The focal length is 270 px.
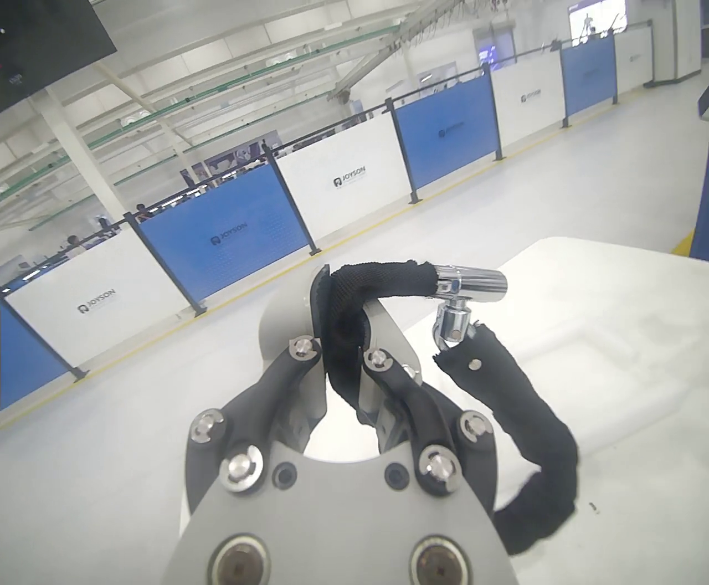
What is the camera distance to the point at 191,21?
3.689 metres

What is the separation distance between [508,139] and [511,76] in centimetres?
72.5

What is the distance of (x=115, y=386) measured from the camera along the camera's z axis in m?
2.182

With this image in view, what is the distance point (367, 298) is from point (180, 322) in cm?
330.6

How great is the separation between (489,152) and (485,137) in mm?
190

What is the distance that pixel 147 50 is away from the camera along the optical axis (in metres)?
3.660

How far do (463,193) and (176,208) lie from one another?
3000mm

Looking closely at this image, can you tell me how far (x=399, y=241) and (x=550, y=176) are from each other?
1618mm

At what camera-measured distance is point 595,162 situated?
2387mm

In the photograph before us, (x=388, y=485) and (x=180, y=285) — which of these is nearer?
(x=388, y=485)

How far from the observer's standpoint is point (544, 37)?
13.885 ft

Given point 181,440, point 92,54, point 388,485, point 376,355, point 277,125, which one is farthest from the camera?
point 277,125

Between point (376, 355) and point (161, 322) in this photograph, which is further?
point (161, 322)

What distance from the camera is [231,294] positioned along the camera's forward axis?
301.0 centimetres

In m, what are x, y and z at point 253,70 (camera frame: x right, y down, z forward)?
(-1.774, -4.343, 4.947)

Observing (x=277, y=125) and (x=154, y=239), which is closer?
(x=154, y=239)

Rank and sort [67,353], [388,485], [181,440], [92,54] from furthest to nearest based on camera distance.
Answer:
[67,353], [92,54], [181,440], [388,485]

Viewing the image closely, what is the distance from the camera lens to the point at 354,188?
3.049m

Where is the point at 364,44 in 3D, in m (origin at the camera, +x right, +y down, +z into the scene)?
(0.396, -4.934, 5.005)

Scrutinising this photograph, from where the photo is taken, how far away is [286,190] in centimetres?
277.0

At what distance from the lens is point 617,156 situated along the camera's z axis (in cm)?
231.6

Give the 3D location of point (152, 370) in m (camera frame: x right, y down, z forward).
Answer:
(-1.633, 0.663, 2.191)

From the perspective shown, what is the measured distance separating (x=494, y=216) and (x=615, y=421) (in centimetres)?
234.4
